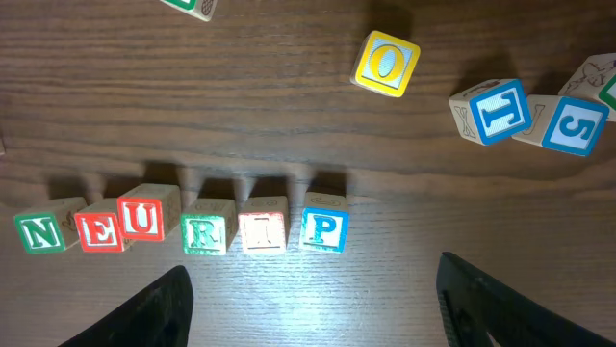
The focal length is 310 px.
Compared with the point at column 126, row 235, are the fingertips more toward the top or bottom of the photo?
Bottom
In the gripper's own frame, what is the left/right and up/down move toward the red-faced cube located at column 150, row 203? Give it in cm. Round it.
Left: 10 cm; down: 3 cm
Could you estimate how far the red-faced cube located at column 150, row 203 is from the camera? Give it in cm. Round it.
21 cm
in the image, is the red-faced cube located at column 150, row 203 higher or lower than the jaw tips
Higher
